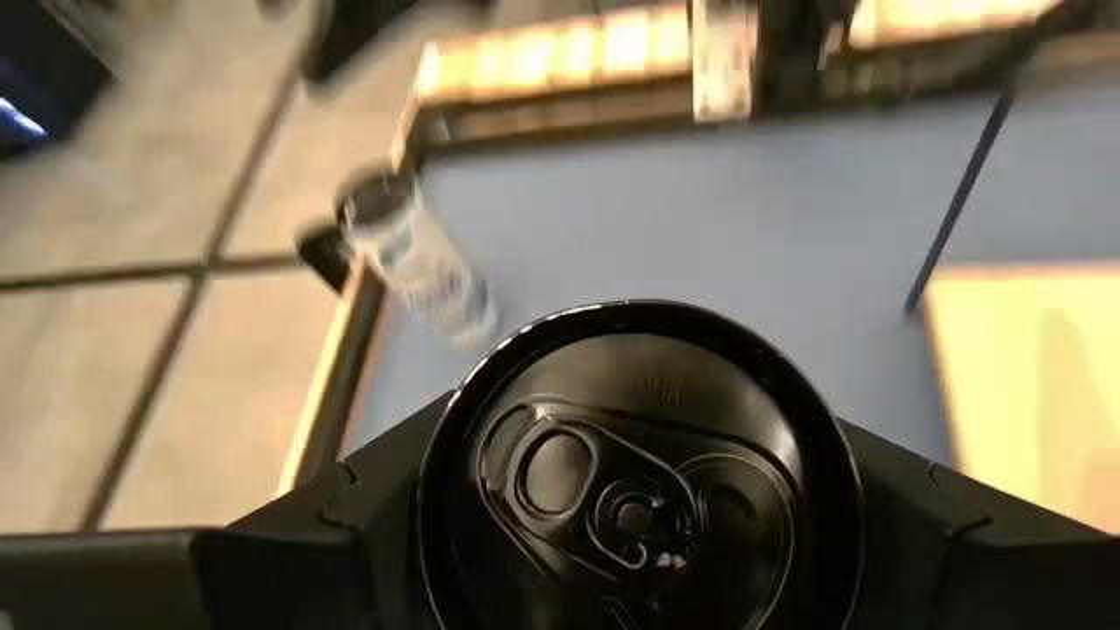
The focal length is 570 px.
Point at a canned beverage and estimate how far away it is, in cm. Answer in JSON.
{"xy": [391, 226], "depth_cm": 34.0}
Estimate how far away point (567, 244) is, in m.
0.50
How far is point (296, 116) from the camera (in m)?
2.18
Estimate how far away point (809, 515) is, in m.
0.08
